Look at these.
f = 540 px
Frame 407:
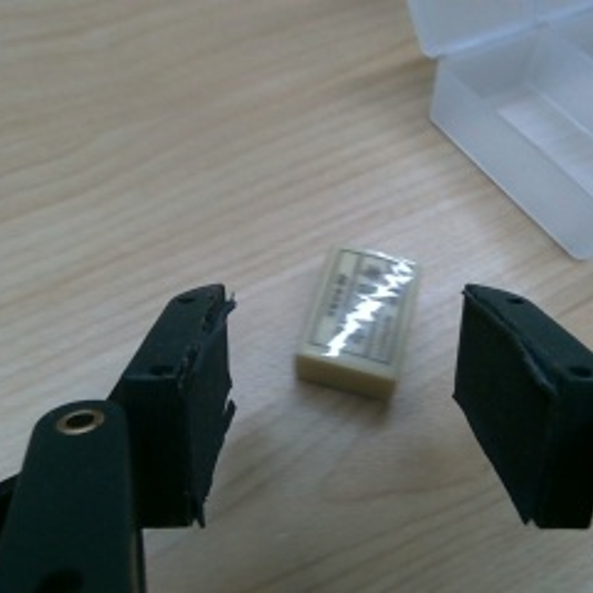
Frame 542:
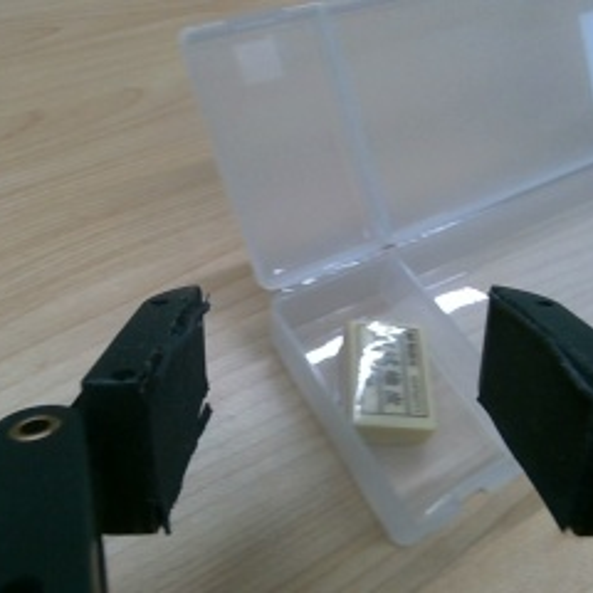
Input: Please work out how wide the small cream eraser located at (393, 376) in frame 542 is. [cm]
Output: 2.1 cm.
